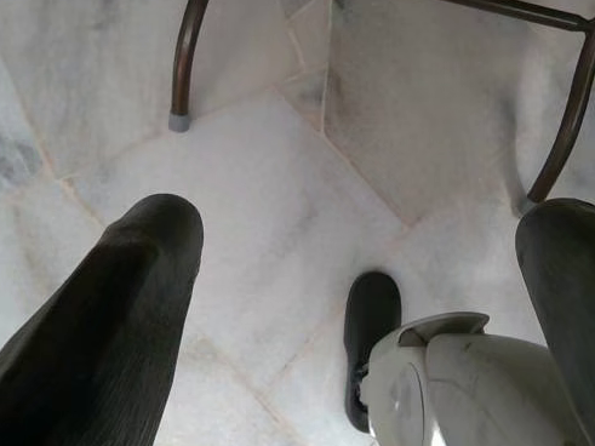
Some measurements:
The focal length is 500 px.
Q: Does the camera see the spot at pixel <171, 314> at a greater distance than the spot at pixel <310, 16>?
A: nope
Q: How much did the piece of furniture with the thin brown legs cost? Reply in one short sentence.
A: I can't tell its price from the photo.
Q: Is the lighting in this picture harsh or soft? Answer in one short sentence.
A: The lighting is soft and a little dim, with only faint shadows.
Q: Depth reading at the floor at <298, 137>? Give it in mm. Just the number.
A: 625
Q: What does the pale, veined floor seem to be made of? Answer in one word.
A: Marble
